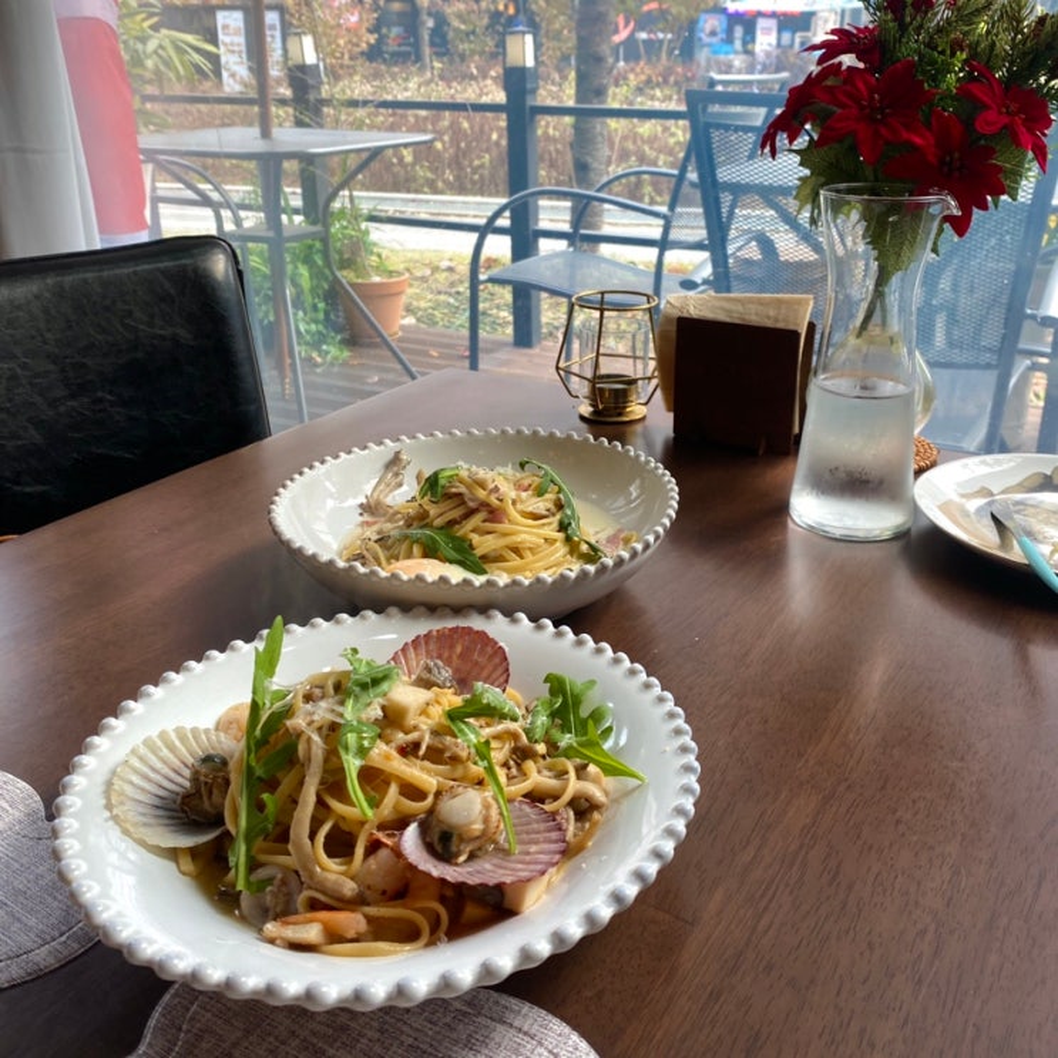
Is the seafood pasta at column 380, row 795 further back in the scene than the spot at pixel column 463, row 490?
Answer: No
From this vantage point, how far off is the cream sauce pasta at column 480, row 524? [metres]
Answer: 0.925m
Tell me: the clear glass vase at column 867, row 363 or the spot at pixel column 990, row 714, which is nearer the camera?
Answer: The spot at pixel column 990, row 714
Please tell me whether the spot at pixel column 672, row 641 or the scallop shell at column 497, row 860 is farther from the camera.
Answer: The spot at pixel column 672, row 641
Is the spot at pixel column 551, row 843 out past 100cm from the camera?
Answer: No
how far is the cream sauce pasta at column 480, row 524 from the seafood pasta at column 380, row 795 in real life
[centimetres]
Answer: 28.5cm
